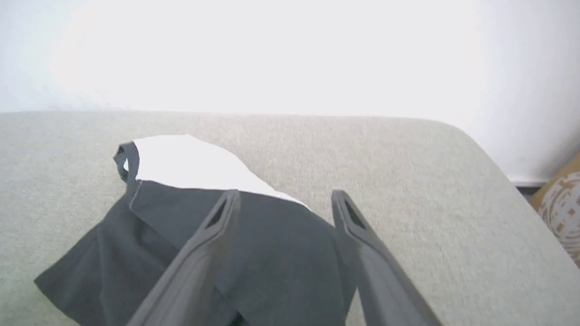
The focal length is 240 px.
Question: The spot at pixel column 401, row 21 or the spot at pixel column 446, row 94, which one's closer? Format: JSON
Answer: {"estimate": "spot at pixel column 401, row 21"}

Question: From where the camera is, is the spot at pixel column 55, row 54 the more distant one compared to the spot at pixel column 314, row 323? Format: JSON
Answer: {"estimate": true}

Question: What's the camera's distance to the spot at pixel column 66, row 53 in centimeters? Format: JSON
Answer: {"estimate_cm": 51.2}

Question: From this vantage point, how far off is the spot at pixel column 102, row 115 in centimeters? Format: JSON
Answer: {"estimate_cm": 44.6}

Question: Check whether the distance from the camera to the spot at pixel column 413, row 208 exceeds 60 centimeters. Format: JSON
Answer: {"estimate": false}

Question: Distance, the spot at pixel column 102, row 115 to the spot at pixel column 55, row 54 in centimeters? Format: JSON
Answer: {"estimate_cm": 24.6}

